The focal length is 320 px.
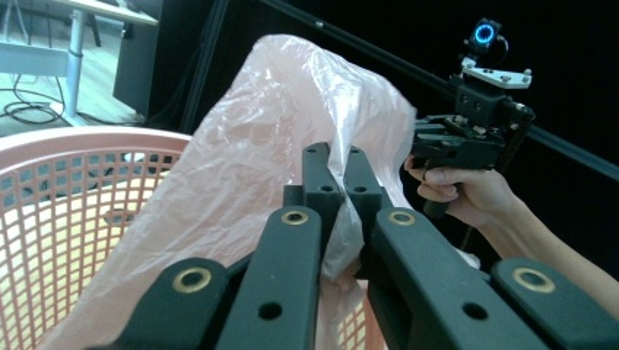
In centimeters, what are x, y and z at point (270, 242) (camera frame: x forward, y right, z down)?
(6.7, -0.8, 1.4)

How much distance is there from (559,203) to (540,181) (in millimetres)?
92

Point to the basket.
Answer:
(72,219)

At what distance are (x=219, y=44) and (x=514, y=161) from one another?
4.414 ft

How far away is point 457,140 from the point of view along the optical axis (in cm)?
29.1

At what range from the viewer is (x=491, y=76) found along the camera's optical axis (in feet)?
0.94

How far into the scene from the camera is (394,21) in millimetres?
1156

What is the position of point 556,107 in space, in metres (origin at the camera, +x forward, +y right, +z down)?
(0.995, 0.784, -0.215)

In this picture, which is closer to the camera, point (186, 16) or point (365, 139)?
point (365, 139)

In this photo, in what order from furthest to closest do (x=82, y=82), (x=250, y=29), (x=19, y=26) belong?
(x=82, y=82) > (x=19, y=26) > (x=250, y=29)

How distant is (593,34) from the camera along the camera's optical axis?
91.9 centimetres

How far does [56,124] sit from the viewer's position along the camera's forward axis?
1712mm

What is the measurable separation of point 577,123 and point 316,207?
1.23 metres

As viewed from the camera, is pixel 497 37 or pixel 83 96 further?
pixel 83 96

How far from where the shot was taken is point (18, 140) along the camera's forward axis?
19.9 centimetres

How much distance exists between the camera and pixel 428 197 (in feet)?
1.11

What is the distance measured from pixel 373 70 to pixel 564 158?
0.71m

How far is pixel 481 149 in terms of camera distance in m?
0.29
